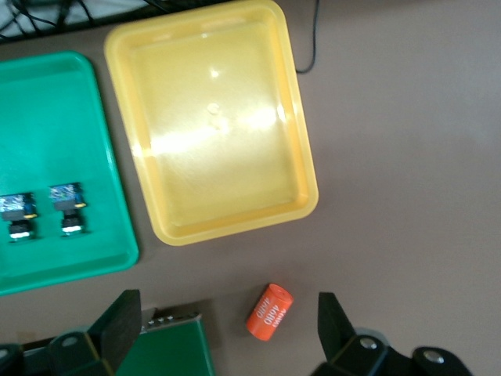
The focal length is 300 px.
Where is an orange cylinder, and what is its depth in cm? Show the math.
Location: (274, 305)
Opposite edges: (254, 335), (283, 289)
Apparent size = √((283 - 254)² + (335 - 289)²) = 54 px
Physical size ≈ 8.7 cm
Distance = focal length · physical size / apparent size = 300 · 8.7 / 54 = 48.3 cm
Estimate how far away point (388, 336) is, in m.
0.552
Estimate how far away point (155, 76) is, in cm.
46.3
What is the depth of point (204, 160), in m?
0.487
